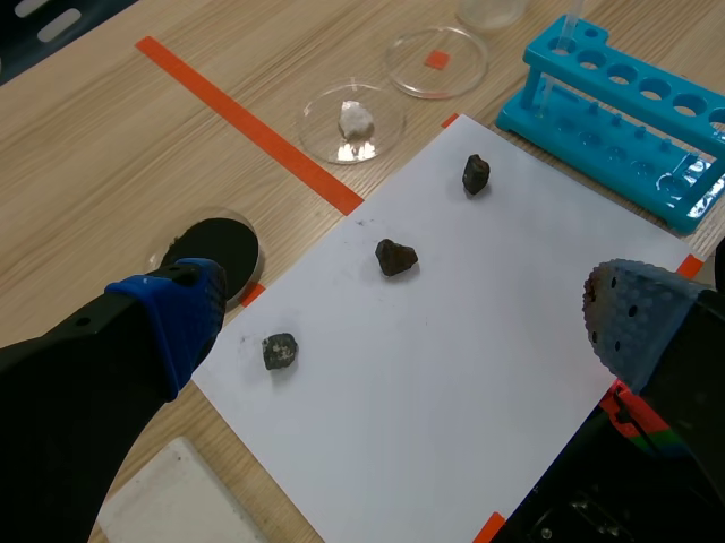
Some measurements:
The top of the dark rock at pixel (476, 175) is two centimetres above the table.
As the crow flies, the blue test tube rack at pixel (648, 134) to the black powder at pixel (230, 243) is thirty-two centimetres.
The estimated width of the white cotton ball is three centimetres.
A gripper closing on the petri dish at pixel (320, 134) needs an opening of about nine centimetres.
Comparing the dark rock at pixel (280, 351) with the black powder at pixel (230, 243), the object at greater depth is the black powder.
